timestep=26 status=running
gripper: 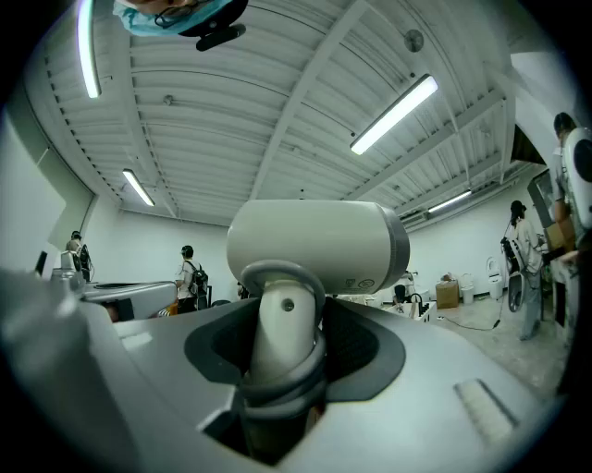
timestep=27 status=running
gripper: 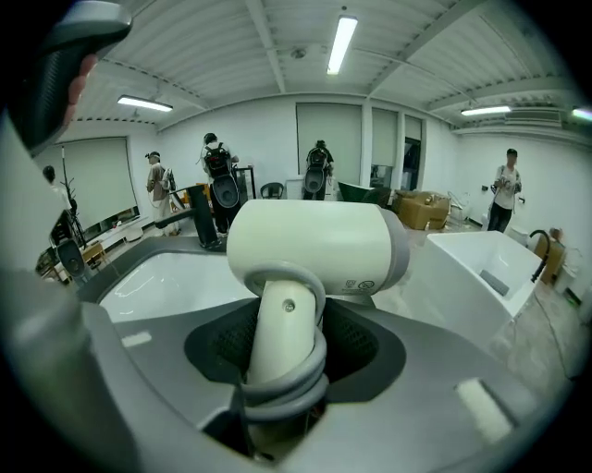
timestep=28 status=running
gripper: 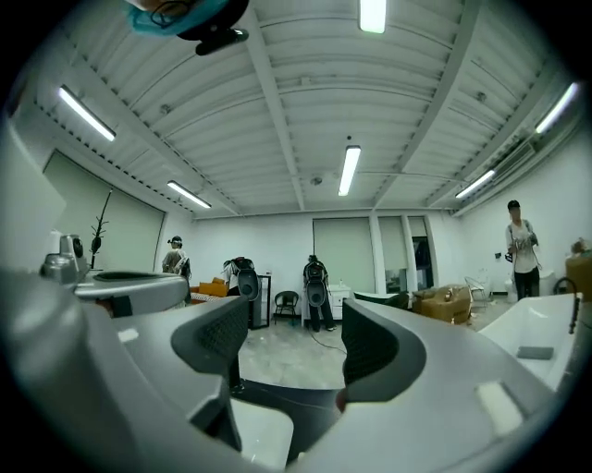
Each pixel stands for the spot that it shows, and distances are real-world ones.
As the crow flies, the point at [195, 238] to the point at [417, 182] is 655 cm.
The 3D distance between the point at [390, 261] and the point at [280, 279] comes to 296 cm.
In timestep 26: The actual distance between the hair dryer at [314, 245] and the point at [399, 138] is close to 246 cm.
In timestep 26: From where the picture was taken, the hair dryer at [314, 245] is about 8 cm away.
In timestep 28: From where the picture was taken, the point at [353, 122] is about 147 cm away.
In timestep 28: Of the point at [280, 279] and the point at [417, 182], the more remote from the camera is the point at [280, 279].
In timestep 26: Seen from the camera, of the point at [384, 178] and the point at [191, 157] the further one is the point at [384, 178].
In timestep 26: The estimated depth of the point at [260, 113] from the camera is 132 cm.
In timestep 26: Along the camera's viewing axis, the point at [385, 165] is 207 cm out.
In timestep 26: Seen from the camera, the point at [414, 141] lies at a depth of 152 cm.
